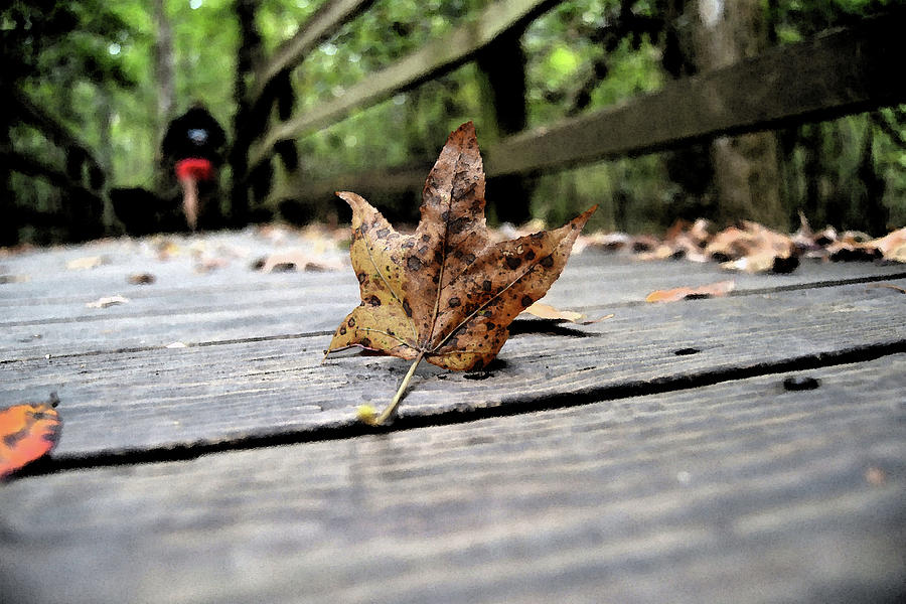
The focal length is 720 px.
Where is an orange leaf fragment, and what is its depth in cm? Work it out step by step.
Pixel: (693, 292)
Edges: (645, 298), (735, 286)
Span in pixels = √((735 − 645)² + (298 − 286)²) = 91 px
True span ≈ 5.3 cm
Distance from the camera = focal length × true span ÷ span in pixels = 720 × 5.3 ÷ 91 = 41.9 cm
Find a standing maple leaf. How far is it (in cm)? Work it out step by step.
Pixel: (445, 273)
Edges: (360, 415), (596, 206)
Span in pixels = √((596 − 360)² + (415 − 206)²) = 315 px
True span ≈ 13.3 cm
Distance from the camera = focal length × true span ÷ span in pixels = 720 × 13.3 ÷ 315 = 30.4 cm
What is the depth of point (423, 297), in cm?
30.9
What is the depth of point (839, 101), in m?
0.523
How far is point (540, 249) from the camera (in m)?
0.301
